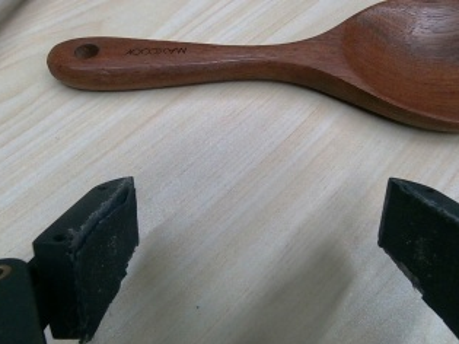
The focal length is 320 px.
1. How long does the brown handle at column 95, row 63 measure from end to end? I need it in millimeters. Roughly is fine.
101 millimeters.
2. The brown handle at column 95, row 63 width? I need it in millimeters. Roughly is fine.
19 millimeters.
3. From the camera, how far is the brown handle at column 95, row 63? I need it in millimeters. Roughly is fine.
133 millimeters.
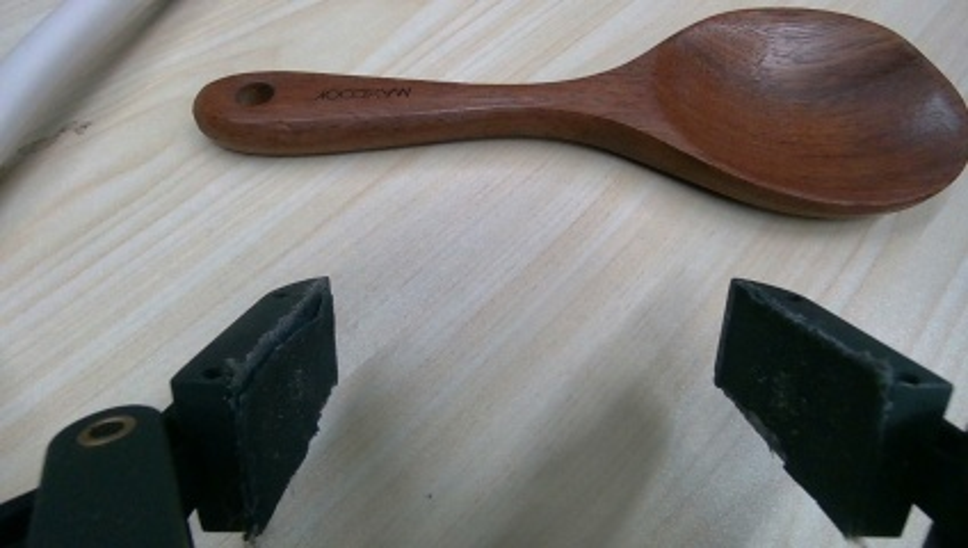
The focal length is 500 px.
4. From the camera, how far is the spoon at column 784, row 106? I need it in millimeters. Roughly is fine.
153 millimeters.
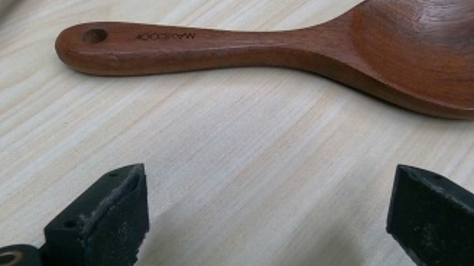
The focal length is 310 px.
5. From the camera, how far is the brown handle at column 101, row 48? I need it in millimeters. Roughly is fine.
131 millimeters.
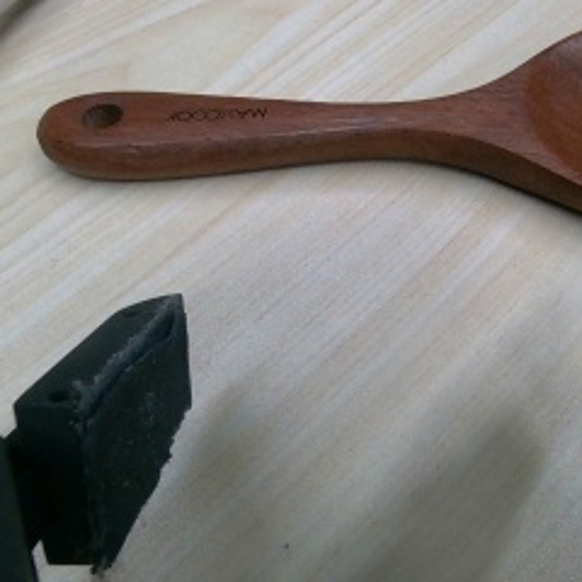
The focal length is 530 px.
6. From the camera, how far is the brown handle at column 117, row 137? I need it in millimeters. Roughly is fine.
133 millimeters.
